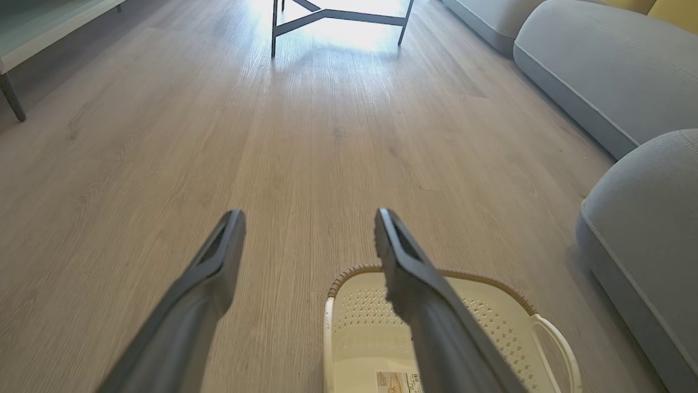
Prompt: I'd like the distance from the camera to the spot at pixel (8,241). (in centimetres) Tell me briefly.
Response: The range from the camera to the spot at pixel (8,241) is 55.8 cm.

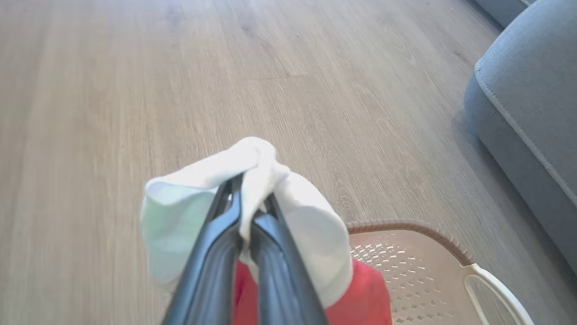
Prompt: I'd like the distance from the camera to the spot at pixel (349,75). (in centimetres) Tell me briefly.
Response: The range from the camera to the spot at pixel (349,75) is 63.7 cm.

